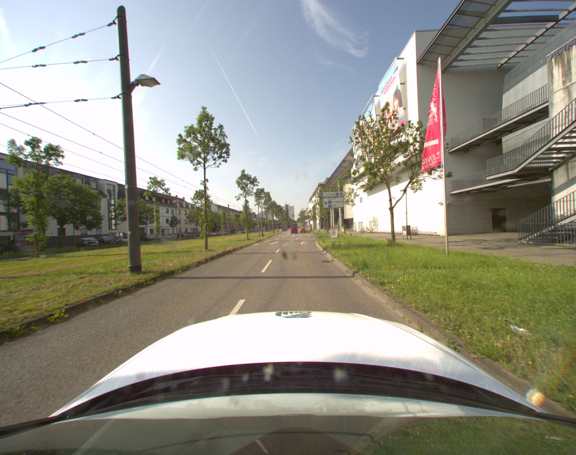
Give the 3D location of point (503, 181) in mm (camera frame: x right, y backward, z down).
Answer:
(15761, -16026, -3333)

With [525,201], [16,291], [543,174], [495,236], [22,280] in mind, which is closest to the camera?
[16,291]

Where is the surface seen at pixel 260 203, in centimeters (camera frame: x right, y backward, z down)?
(-487, -3945, -422)

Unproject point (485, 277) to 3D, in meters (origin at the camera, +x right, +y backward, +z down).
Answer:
(4.43, -4.92, 1.11)

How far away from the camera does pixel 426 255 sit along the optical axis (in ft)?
26.3

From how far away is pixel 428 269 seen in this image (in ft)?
19.2

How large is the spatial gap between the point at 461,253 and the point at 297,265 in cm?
691

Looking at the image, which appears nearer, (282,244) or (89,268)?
(89,268)

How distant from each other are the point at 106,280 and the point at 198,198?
36002 mm

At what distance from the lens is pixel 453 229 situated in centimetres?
2135

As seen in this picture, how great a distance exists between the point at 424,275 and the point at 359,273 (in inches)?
67.5

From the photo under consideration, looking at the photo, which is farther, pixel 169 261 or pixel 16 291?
pixel 169 261

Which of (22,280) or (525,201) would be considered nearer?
(22,280)

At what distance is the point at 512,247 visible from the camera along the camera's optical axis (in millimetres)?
10983

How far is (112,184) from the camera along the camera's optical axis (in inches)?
1832

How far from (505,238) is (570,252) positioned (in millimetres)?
8026

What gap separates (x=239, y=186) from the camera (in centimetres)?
2606

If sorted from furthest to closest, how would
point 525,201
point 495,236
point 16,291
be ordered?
point 525,201, point 495,236, point 16,291

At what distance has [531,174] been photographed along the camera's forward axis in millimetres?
13787

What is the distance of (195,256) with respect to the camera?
37.2 ft

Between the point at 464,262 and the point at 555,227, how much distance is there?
9.20 m

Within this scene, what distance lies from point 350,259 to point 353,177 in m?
9.35

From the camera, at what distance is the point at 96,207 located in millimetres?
29620
